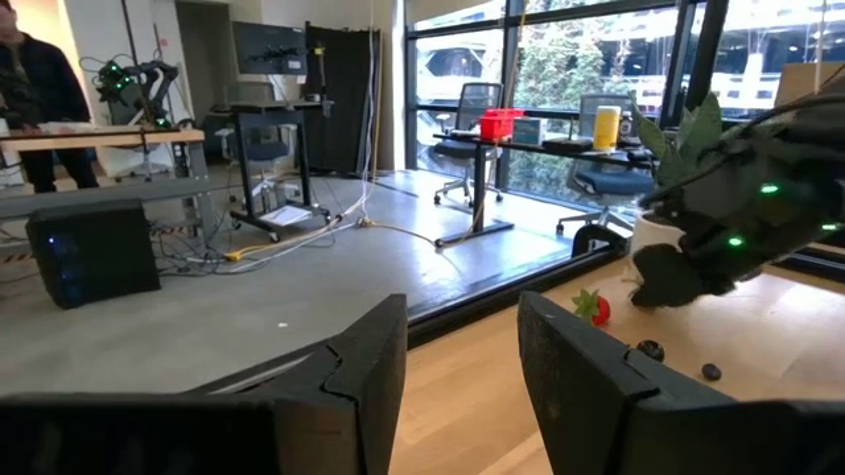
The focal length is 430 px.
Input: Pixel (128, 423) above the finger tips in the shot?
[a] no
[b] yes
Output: a
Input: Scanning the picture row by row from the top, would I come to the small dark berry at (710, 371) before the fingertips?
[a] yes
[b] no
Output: b
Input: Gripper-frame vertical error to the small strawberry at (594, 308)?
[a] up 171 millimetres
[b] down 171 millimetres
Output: b
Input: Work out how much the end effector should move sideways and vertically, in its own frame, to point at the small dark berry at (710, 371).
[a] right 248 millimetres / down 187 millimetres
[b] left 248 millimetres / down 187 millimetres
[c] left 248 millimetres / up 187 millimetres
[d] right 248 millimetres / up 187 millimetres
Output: a
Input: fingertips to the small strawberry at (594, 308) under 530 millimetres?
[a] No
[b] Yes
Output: b
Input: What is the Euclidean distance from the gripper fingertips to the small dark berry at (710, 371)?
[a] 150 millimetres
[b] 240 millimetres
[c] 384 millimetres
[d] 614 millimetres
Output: c
